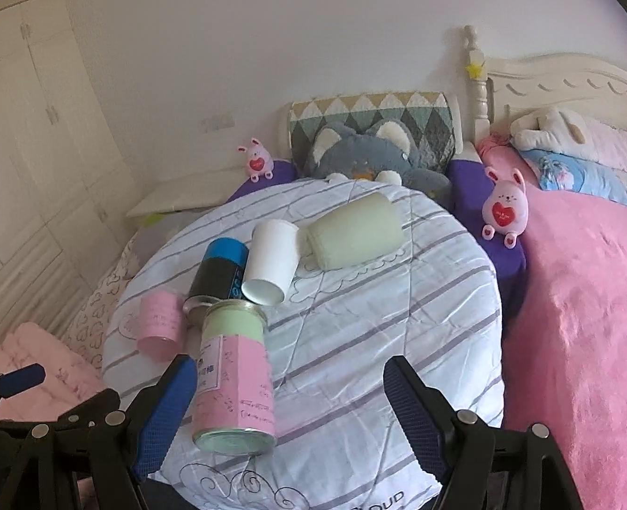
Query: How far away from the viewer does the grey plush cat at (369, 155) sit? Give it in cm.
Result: 94.9 cm.
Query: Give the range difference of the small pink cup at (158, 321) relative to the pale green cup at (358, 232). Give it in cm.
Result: -5.5 cm.
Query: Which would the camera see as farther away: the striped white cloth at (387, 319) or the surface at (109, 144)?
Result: The surface at (109, 144).
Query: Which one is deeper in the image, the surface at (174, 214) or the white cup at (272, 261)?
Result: The surface at (174, 214).
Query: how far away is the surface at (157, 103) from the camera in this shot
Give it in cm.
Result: 141.9 cm.
